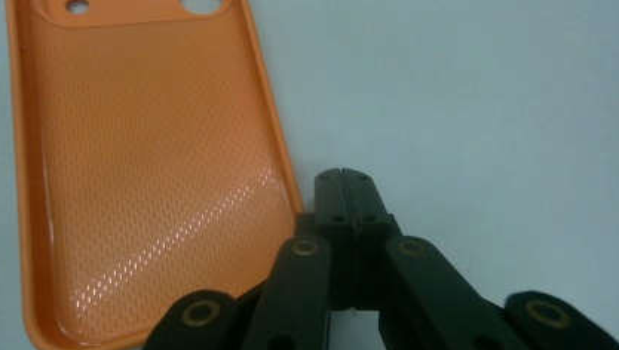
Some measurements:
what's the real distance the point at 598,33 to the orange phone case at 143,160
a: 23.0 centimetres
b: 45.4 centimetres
a: 23.0 centimetres
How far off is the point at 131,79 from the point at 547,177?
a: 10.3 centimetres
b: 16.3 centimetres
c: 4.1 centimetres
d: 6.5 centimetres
b: 16.3 centimetres
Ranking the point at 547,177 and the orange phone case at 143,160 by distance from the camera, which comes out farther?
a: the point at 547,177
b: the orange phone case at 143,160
a: the point at 547,177
